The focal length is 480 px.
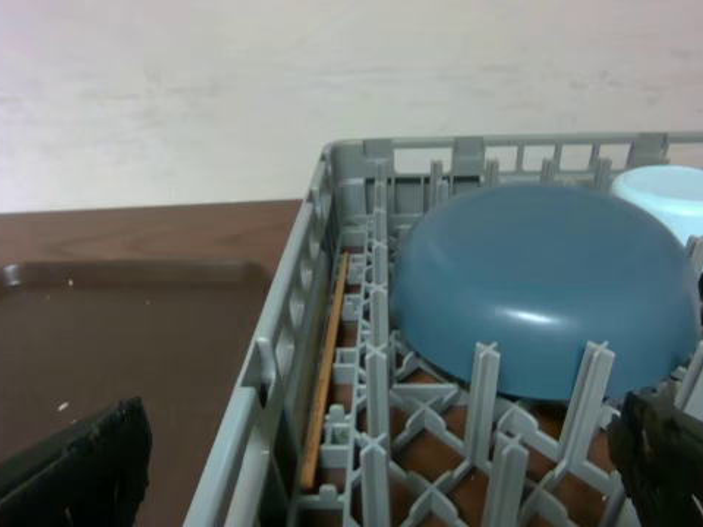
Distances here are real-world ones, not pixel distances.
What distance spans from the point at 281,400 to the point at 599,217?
0.230 metres

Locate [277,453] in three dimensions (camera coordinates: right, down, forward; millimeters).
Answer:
(-35, 91, 229)

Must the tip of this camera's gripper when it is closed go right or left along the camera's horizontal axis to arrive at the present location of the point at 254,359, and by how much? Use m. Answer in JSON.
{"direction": "left", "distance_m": 0.049}

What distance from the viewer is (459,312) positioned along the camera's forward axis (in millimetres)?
263

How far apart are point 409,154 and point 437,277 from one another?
0.255 m

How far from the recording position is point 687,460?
0.072 metres

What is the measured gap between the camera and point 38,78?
1.831ft

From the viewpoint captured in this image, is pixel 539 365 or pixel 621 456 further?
pixel 539 365

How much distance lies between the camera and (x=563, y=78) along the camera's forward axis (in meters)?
0.548

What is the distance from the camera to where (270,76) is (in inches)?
21.79

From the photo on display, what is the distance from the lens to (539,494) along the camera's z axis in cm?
23.4

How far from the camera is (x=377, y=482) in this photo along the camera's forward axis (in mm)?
191

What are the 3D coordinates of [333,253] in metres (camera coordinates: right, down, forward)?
(-0.016, -0.009, 0.445)

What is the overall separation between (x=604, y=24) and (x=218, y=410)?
1.844 ft

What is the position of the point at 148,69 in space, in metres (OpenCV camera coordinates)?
(-0.231, -0.222, 0.551)

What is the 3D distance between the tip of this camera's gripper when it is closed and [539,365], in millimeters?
175

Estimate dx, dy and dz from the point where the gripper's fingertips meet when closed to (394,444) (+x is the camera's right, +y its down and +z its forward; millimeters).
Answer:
(21, 70, 178)

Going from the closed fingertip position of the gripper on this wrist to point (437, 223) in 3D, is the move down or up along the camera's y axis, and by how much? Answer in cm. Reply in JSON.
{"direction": "up", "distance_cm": 6.2}

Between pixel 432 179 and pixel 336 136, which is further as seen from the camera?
pixel 336 136

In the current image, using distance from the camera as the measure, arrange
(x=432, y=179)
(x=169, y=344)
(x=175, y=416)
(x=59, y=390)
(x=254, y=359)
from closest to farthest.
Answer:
(x=254, y=359) < (x=175, y=416) < (x=59, y=390) < (x=169, y=344) < (x=432, y=179)

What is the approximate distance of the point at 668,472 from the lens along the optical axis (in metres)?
0.077

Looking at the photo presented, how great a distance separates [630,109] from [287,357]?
542mm

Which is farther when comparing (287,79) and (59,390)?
(287,79)

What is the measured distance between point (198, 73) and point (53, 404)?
15.18 inches

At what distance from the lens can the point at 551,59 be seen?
539mm

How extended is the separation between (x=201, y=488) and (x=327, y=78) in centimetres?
48.8

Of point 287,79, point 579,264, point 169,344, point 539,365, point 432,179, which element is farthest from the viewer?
point 287,79
